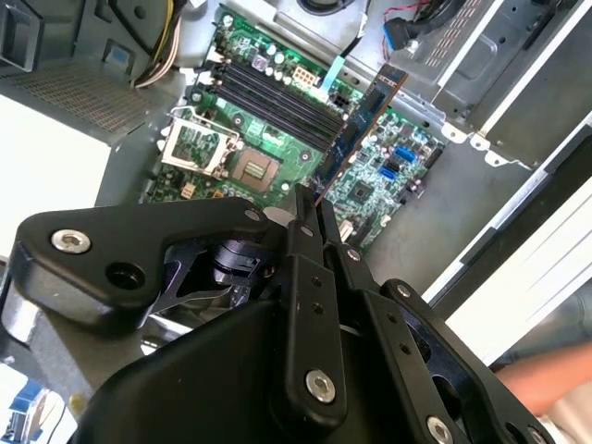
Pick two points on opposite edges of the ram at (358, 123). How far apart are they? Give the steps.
Actual span ≈ 5.6 cm
Edges: (315, 187), (396, 69)
Span in pixels = √((396 - 315)² + (187 - 69)²) = 143 px
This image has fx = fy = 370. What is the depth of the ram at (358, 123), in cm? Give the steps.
Distance = focal length × actual span / span in pixels = 370 × 5.6 / 143 = 14.5 cm
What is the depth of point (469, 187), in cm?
31.1
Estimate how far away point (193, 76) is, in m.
0.338
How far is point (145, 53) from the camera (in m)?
0.332
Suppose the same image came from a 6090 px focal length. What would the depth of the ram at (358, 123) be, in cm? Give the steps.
Distance = focal length × actual span / span in pixels = 6090 × 5.6 / 143 = 238.5 cm
